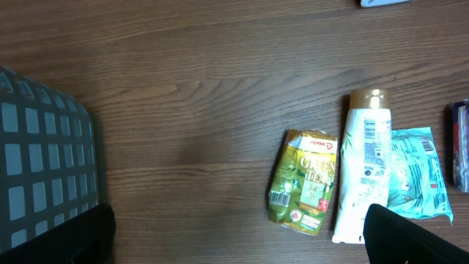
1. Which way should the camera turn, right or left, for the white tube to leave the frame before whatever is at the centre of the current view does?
left
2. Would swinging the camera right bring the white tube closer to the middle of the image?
yes
